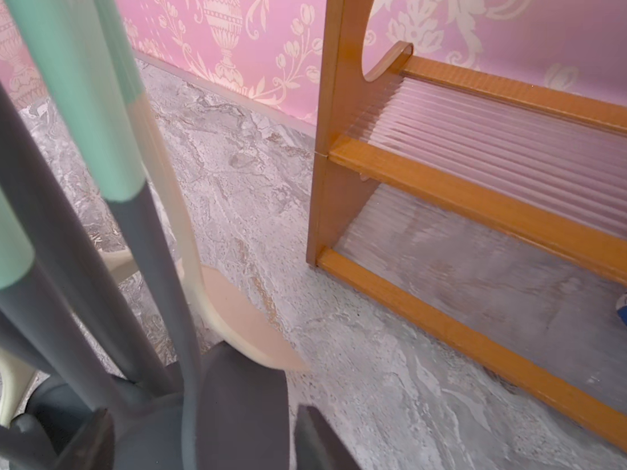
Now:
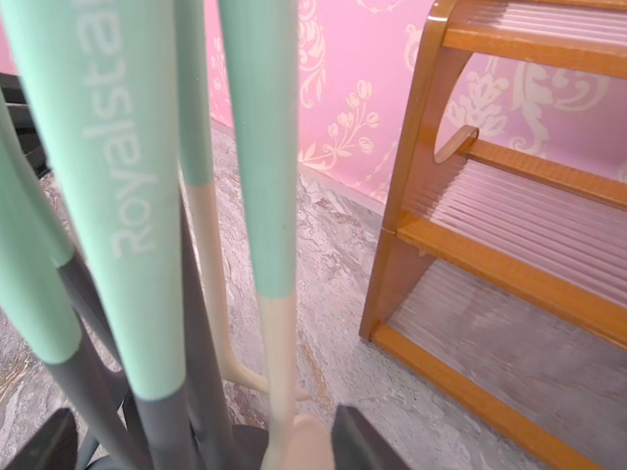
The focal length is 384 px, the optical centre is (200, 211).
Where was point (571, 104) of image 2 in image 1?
[502, 11]
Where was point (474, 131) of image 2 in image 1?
[408, 47]
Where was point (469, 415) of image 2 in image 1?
[406, 324]
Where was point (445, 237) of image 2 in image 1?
[375, 155]
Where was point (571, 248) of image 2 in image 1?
[493, 155]
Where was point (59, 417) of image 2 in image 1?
on the gripper
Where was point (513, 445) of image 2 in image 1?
[444, 346]
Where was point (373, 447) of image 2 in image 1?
on the gripper
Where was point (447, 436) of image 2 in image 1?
[386, 345]
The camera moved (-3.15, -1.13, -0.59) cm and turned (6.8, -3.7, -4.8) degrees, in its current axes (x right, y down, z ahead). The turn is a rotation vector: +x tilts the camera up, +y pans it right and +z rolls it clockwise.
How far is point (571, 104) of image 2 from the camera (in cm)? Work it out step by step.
In image 1: (502, 11)
Lens distortion: small, but non-square pixels can throw off triangulation
Depth by eye ≈ 34.2 cm
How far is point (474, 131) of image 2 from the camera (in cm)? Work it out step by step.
In image 1: (408, 47)
Lens distortion: small, but non-square pixels can throw off triangulation
Depth by eye ≈ 34.0 cm
